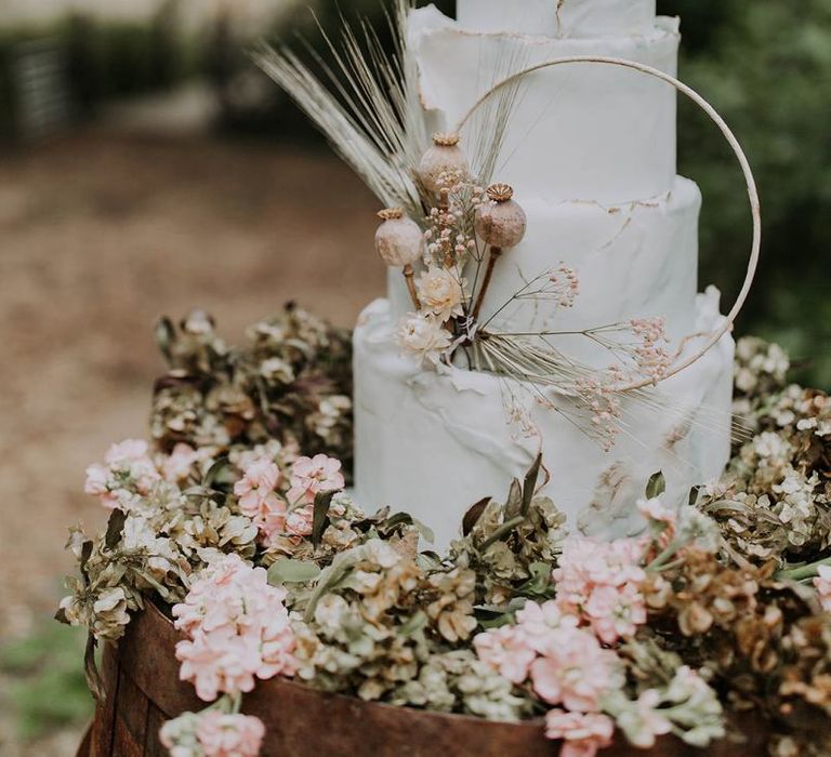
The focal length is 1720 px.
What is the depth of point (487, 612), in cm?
114.0
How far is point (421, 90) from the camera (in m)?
1.22
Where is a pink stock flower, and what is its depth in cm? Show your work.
Position in the image: (233, 629)
Endpoints: (228, 692), (238, 556)
Size in pixels = sqrt((238 - 228)^2 + (692 - 556)^2) = 136 px
Real size: about 8.5 cm
Depth = focal length * real size / size in pixels = 1720 * 8.5 / 136 = 107.5 cm
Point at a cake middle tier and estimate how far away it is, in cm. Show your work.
Position in the image: (604, 267)
Endpoints: (394, 313), (697, 246)
Size in pixels = sqrt((697 - 394)^2 + (313 - 246)^2) = 310 px
Real size: about 21.8 cm
Depth = focal length * real size / size in pixels = 1720 * 21.8 / 310 = 121.0 cm
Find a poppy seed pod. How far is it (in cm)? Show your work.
Position in the image: (501, 218)
Endpoints: (498, 184), (503, 247)
Size in pixels = sqrt((503 - 498)^2 + (247 - 184)^2) = 63 px
Real size: about 4.2 cm
Depth = focal length * real size / size in pixels = 1720 * 4.2 / 63 = 114.7 cm
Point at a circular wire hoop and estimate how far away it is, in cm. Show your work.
Position in the image: (741, 162)
Endpoints: (582, 55), (741, 308)
Size in pixels = sqrt((741 - 582)^2 + (308 - 55)^2) = 299 px
Real size: about 19.7 cm
Depth = focal length * real size / size in pixels = 1720 * 19.7 / 299 = 113.3 cm
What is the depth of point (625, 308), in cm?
121.5
